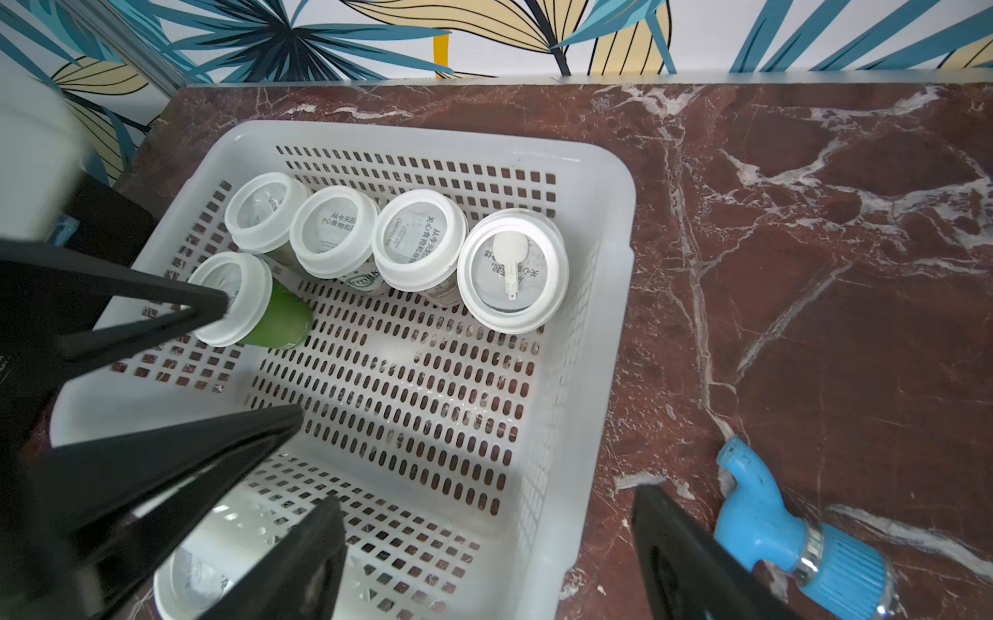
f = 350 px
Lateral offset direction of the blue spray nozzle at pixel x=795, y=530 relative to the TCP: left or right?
Right.
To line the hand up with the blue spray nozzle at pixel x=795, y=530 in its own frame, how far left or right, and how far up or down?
16.6 cm to the right and 10.0 cm down.
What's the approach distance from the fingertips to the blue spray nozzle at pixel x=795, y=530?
About 5.7 cm.
